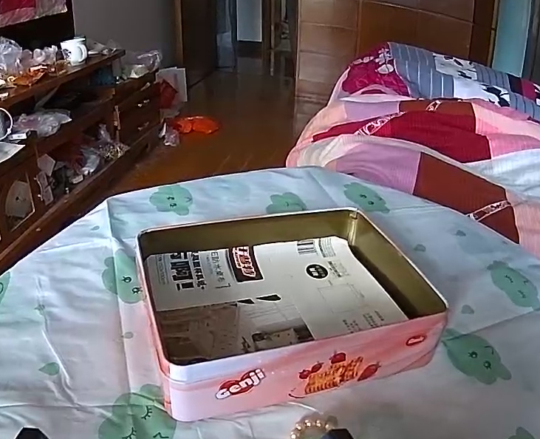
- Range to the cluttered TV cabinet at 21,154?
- 1.21 meters
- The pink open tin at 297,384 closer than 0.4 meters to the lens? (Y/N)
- Y
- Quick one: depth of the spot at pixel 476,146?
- 0.87 meters
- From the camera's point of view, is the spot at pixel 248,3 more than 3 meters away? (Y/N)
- Y
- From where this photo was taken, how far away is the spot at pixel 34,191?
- 1.34 meters
